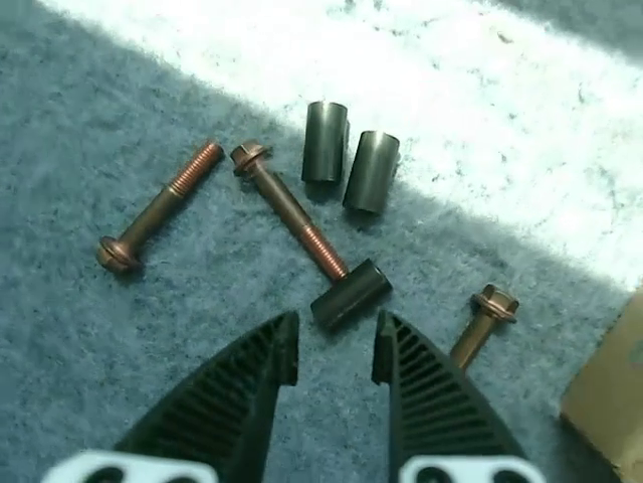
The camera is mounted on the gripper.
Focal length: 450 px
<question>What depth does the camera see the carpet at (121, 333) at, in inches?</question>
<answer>8.5 inches</answer>
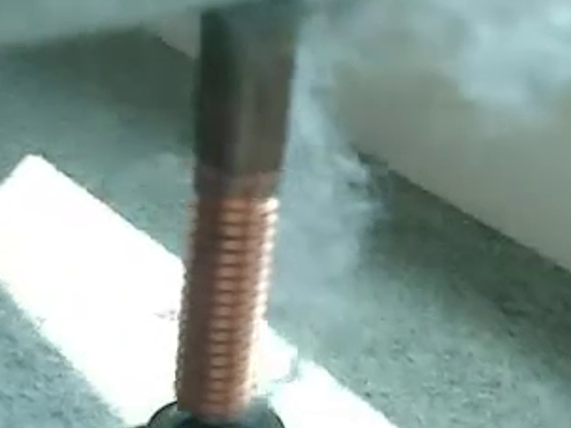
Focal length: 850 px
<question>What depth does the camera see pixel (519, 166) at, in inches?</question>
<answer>19.6 inches</answer>
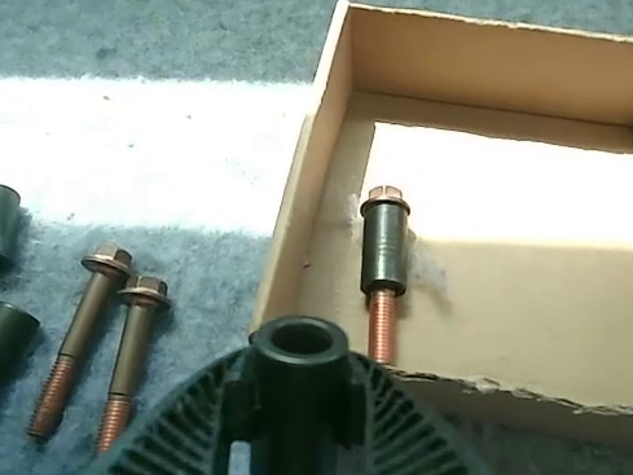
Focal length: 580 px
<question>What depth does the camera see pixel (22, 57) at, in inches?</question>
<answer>12.1 inches</answer>
